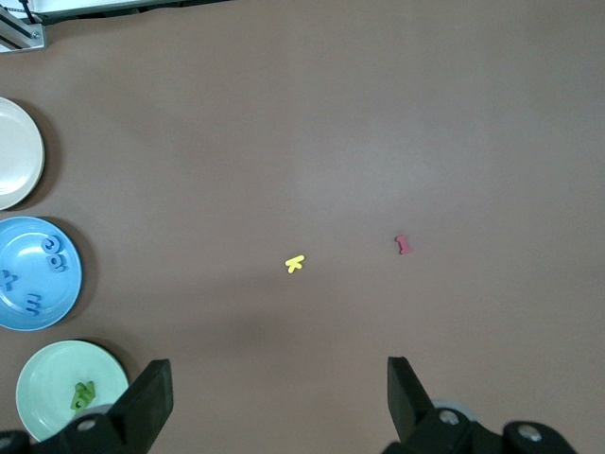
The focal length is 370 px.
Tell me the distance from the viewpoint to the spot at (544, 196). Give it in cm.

The spot at (544, 196) sits about 62 centimeters away.

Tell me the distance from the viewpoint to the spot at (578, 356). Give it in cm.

The spot at (578, 356) sits about 63 centimeters away.

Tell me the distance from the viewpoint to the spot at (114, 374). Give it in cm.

The spot at (114, 374) sits about 64 centimeters away.

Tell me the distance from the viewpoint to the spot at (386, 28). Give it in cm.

The spot at (386, 28) sits about 62 centimeters away.

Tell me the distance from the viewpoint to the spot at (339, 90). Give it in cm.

The spot at (339, 90) sits about 62 centimeters away.

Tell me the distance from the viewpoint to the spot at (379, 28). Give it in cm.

The spot at (379, 28) sits about 62 centimeters away.

